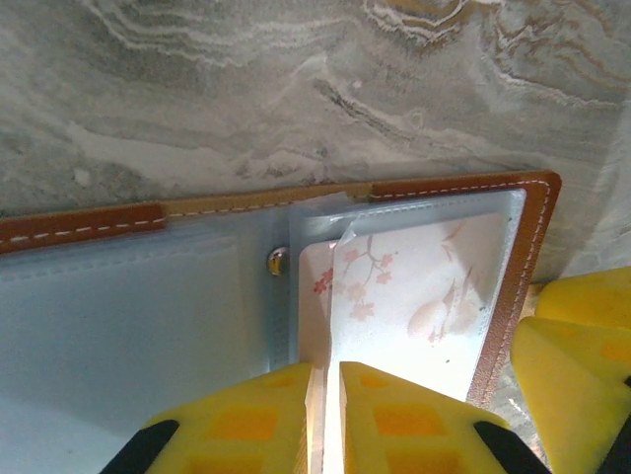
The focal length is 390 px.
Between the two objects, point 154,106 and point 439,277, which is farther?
point 439,277

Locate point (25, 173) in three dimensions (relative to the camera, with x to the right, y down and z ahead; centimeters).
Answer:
(-4.8, -1.0, 6.2)

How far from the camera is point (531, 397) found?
103mm

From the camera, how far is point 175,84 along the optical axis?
0.213 ft

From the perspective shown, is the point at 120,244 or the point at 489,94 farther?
the point at 489,94

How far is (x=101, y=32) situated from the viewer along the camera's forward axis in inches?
2.28

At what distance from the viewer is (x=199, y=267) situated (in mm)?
77

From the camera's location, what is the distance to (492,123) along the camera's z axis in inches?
3.73

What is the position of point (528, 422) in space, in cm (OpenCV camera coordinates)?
(9.8, 8.6, 18.0)

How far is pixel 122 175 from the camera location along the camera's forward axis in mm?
68

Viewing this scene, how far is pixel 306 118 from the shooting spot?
7.6 cm

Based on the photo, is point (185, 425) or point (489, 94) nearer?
point (185, 425)

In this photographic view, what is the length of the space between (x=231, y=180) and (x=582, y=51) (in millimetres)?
93

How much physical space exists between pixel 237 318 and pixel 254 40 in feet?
0.180

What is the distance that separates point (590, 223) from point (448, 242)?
70mm

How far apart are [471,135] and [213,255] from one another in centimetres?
6.7

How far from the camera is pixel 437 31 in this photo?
7.9cm

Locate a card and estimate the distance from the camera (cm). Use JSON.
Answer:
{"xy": [415, 286], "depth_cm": 9.5}
